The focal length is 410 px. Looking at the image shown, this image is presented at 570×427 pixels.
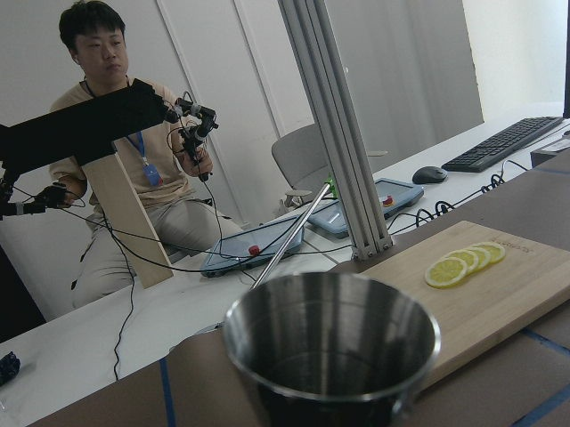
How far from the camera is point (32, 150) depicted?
106.3 cm

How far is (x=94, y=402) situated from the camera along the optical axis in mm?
604

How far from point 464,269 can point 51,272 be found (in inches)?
92.01

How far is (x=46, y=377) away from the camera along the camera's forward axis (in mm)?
936

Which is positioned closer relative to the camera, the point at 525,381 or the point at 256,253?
the point at 525,381

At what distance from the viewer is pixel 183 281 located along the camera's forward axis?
1187 millimetres

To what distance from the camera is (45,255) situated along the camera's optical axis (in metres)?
2.272

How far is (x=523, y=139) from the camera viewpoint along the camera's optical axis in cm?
129.2

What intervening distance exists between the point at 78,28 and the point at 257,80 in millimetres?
1280

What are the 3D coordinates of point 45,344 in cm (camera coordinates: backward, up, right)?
(-110.3, -34.5, -64.0)

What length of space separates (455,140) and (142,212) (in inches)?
46.21

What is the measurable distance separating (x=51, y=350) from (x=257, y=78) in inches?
77.19

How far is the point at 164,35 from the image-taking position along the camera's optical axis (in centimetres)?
231.3

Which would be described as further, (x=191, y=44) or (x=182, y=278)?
(x=191, y=44)

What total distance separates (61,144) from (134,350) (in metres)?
0.571

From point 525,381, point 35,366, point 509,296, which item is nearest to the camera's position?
point 525,381

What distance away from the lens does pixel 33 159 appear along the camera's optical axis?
106.9cm

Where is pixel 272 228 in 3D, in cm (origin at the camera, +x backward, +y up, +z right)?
(-124.9, -3.7, -3.8)

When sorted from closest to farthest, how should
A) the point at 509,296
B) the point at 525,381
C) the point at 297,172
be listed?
the point at 525,381 < the point at 509,296 < the point at 297,172

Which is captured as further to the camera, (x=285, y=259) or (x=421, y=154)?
(x=421, y=154)

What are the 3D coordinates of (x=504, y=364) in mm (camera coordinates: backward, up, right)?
(-427, -154, 227)

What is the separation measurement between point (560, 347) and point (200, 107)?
1.082m

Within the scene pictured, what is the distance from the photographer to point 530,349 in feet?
1.424
